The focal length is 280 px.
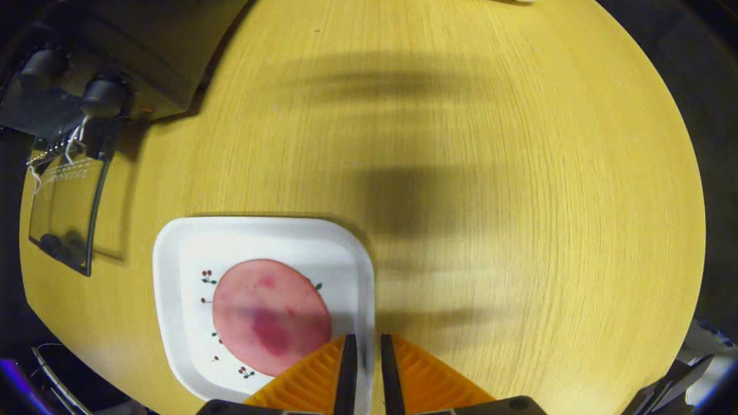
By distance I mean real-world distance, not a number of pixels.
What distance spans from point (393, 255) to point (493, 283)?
65 millimetres

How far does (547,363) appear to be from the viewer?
0.467 feet

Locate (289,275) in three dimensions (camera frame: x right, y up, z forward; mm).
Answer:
(-47, -45, 157)

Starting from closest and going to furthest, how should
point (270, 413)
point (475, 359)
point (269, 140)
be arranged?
point (270, 413) → point (475, 359) → point (269, 140)

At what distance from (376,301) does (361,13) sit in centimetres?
25.6

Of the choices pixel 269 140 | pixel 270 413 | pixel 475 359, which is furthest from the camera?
pixel 269 140

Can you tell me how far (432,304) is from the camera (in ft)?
0.52

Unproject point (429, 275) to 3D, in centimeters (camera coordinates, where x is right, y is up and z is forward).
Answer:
(3.6, -4.6, 16.2)

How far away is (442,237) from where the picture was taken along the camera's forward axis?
163 mm

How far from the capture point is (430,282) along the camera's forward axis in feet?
0.53

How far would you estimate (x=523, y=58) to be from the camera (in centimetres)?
16.6

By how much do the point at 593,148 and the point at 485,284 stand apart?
0.14 meters

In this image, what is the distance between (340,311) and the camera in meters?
0.15

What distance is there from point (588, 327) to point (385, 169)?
19.7 centimetres

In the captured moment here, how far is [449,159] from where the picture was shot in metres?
0.17

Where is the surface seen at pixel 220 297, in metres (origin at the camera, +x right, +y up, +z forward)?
(-0.099, -0.067, 0.160)

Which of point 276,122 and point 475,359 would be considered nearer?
point 475,359

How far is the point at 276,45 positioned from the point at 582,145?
25.4 centimetres

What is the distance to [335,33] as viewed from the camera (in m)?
0.19

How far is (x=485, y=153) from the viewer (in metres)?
0.16

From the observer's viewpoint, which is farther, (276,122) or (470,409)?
(276,122)

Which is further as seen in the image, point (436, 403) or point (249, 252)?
point (249, 252)

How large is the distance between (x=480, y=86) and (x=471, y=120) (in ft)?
0.11
